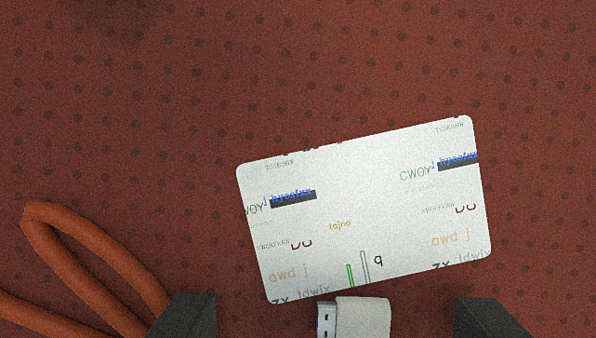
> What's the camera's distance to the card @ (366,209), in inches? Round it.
The card @ (366,209) sits about 4 in away.
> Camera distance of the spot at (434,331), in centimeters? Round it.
12 cm or so.
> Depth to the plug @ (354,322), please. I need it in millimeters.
I'd say 110 mm.
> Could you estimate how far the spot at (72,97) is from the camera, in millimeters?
Approximately 112 mm.
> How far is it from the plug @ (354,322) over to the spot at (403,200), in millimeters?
Roughly 46 mm in a straight line.
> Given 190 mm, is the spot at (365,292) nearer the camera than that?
yes
